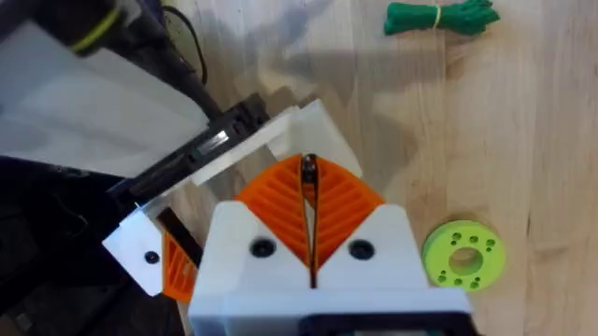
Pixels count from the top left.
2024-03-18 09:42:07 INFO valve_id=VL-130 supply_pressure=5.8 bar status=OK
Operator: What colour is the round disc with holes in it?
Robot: The disc is lime green.
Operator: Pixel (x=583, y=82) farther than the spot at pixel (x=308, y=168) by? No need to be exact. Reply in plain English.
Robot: The distance from the camera to pixel (x=583, y=82) exceeds that to the spot at pixel (x=308, y=168) by 6 inches.
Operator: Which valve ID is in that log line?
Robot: Valve VL-130
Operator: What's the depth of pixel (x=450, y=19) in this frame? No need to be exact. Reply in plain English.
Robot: The distance from the camera to pixel (x=450, y=19) is 13 inches.
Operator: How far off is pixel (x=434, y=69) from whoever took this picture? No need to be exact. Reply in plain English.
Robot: The distance from the camera to pixel (x=434, y=69) is 14 inches.
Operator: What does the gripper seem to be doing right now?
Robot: Holding a small, thin dark part
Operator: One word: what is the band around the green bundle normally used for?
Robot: Bundling
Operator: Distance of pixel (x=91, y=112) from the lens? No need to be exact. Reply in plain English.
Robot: Seen from the camera, pixel (x=91, y=112) lies at a depth of 5 inches.
